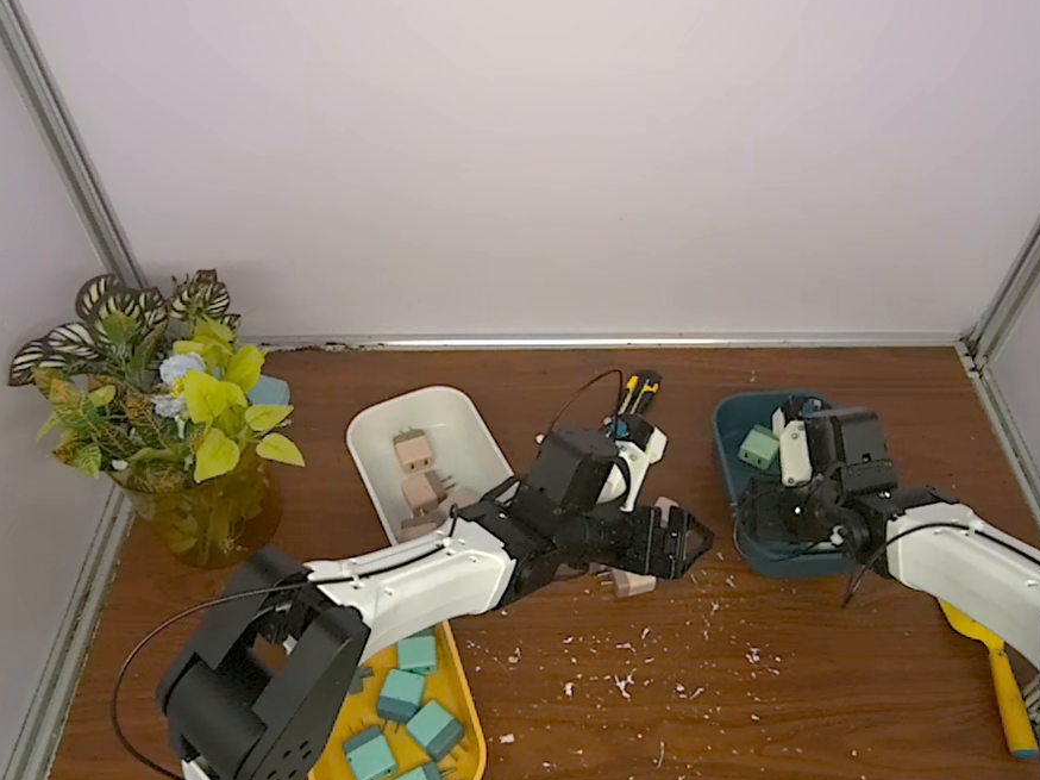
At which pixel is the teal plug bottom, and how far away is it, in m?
(436, 730), 0.856 m
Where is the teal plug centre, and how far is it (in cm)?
(401, 693), 88.7 cm
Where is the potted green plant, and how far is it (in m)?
(162, 394), 0.848 m
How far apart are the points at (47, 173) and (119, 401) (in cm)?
32.6
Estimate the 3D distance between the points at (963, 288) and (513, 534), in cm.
81.2
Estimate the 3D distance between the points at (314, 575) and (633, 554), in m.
0.352
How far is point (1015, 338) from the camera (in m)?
1.202
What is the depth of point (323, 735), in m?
0.520
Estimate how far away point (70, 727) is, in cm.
90.2
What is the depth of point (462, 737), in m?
0.866
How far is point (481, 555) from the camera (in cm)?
64.7
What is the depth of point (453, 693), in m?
0.878
